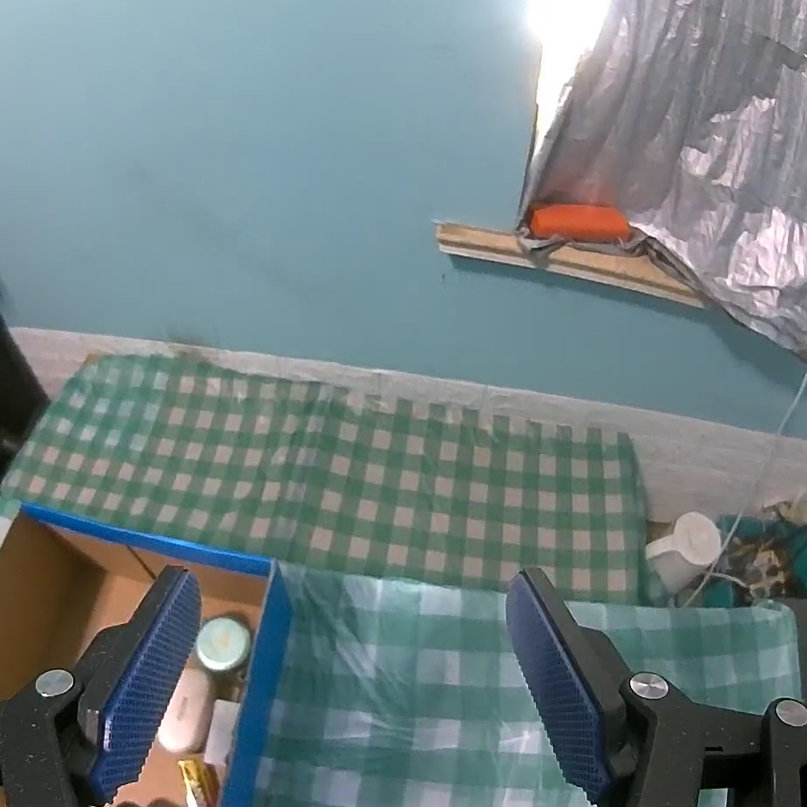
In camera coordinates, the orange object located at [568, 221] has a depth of 652 millimeters.
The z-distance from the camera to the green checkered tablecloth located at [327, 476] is 889 millimeters.
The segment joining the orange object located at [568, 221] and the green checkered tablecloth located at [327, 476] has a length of 546 millimeters.
